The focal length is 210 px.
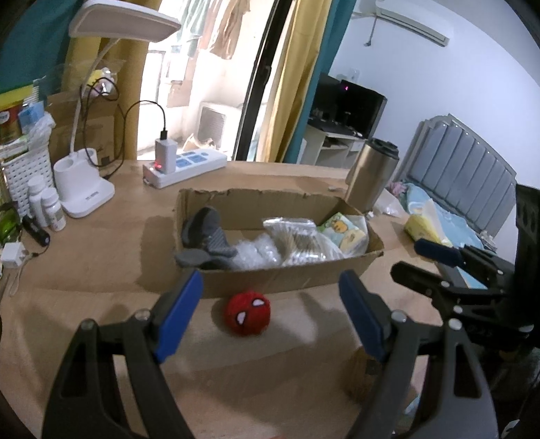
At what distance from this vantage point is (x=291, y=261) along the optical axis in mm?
254

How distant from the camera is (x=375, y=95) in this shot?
4.778 feet

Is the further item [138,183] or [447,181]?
[447,181]

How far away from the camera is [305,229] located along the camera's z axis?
29.5cm

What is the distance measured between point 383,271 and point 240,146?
1.214m

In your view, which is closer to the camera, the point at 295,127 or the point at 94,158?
the point at 94,158

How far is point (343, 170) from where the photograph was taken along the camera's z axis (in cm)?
67.4

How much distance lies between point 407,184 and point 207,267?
204.8cm

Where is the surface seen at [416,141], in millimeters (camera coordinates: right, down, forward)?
(1457, -768, 1638)

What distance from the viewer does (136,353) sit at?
0.051 m

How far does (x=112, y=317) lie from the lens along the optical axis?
0.161m

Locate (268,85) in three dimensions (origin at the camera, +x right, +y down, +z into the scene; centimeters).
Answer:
(-0.5, -81.4, 110.9)

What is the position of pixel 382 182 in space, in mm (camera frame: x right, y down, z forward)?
(248, -80, 417)

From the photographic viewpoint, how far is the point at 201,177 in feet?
1.392

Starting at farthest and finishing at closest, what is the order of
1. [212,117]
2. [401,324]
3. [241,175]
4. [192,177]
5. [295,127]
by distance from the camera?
[212,117] > [295,127] > [241,175] > [192,177] > [401,324]

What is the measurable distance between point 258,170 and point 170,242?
12.04 inches

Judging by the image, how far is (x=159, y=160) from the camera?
343 millimetres

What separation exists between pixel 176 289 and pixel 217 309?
0.142 meters

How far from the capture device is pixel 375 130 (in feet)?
5.594

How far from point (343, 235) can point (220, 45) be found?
1.662 meters

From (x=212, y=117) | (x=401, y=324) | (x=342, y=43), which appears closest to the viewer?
(x=401, y=324)

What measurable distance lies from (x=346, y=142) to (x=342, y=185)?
1.241 meters

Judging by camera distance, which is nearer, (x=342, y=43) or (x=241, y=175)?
(x=241, y=175)
